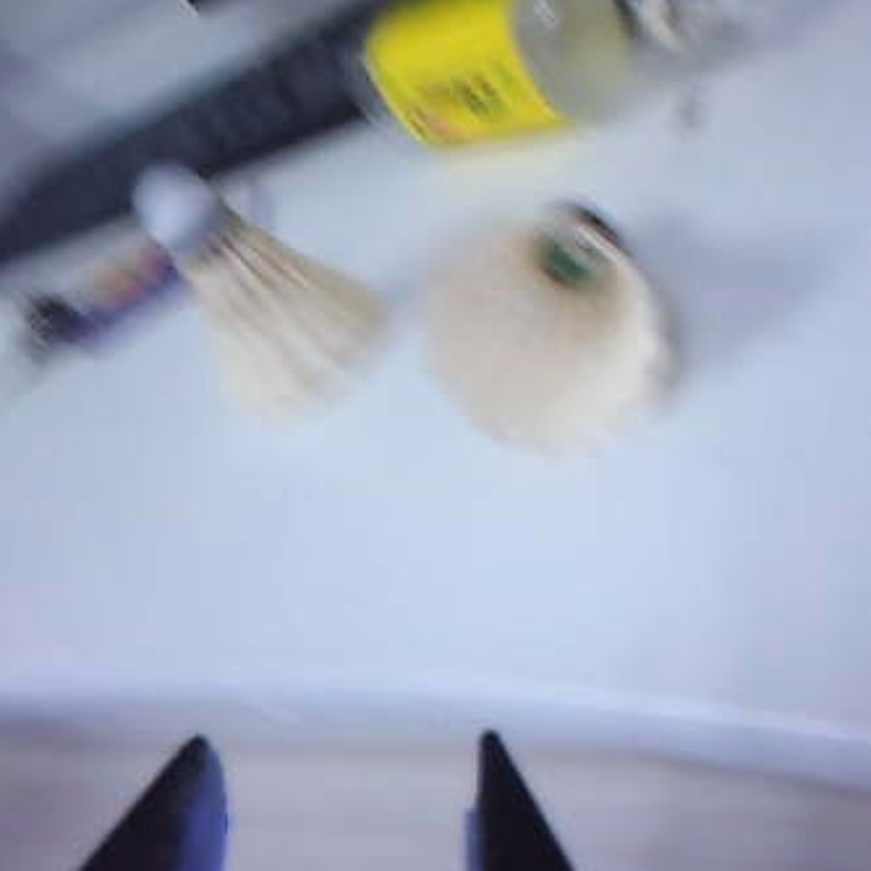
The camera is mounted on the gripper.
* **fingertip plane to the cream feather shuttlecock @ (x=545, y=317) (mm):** 219
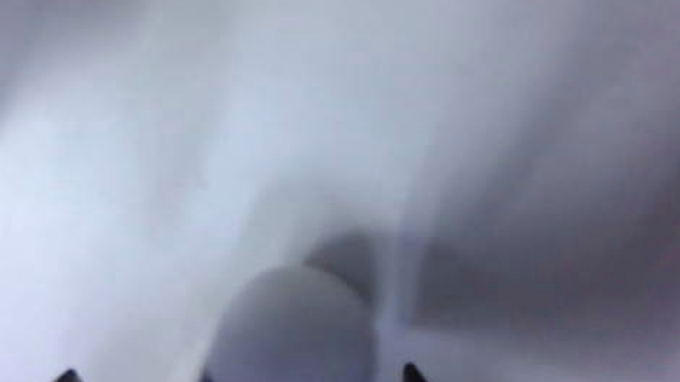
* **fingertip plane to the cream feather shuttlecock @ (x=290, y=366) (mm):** 7
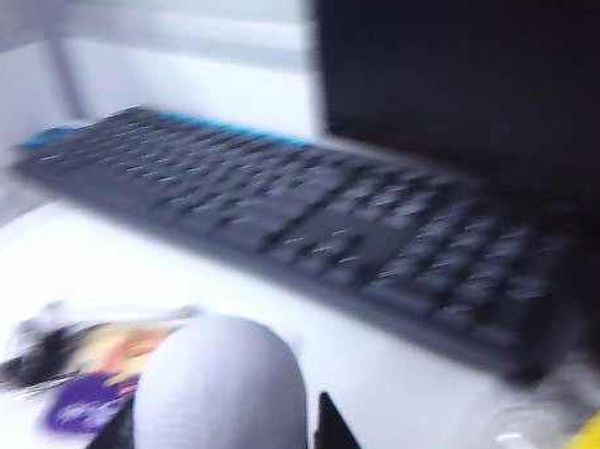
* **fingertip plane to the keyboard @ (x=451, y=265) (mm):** 179
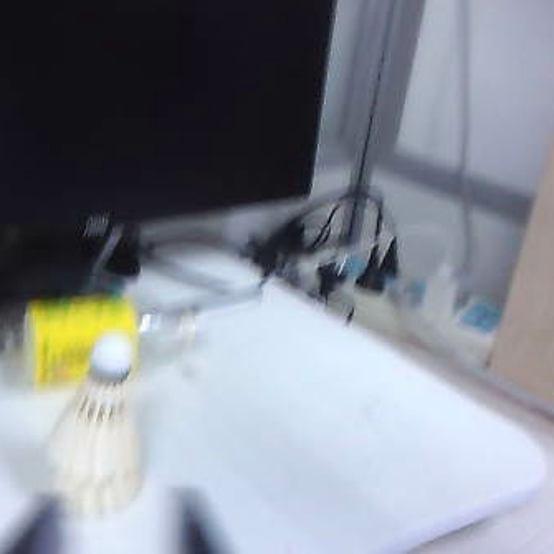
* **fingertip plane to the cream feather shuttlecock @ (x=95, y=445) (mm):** 283
